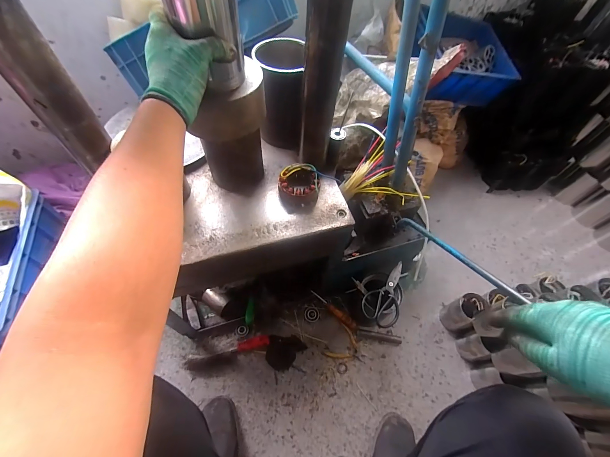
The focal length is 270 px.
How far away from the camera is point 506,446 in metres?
0.371

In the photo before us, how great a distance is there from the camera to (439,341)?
873 mm

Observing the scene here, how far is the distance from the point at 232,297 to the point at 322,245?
0.386 metres

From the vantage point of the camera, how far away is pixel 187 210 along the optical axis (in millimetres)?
547

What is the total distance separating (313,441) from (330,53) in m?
0.879

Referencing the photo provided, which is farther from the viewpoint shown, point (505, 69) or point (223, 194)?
point (505, 69)

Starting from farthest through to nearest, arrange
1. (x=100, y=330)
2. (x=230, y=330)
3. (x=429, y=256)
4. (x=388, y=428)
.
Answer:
(x=429, y=256) → (x=230, y=330) → (x=388, y=428) → (x=100, y=330)

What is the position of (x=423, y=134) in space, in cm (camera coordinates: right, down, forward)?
(46.0, -36.7, 106.6)

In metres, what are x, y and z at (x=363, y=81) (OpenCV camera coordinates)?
(0.163, -0.411, 0.764)

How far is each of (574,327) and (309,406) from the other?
678 millimetres

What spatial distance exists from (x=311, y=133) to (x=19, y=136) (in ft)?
3.393

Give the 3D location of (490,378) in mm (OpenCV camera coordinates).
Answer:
(507, 409, 746)

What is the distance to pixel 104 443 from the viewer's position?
0.159 m

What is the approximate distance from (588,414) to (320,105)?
76.6 cm

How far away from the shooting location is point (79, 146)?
16.57 inches

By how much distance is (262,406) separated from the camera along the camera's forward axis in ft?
2.445

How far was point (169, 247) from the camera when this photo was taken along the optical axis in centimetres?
24.0

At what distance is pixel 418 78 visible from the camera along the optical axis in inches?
18.60

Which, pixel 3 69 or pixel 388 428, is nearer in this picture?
pixel 3 69

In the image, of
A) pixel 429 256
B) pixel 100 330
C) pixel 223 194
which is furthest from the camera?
pixel 429 256

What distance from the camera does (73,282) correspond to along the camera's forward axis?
175mm

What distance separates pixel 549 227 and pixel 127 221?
1545mm

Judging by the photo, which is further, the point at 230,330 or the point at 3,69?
the point at 230,330
